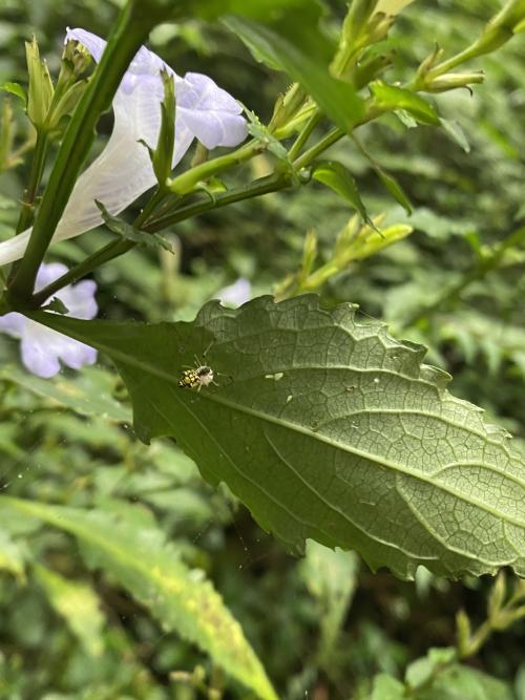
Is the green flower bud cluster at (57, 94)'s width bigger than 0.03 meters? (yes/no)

no

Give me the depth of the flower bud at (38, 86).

0.274 meters

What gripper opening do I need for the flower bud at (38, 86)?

0.005 meters

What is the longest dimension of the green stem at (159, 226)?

0.058 meters

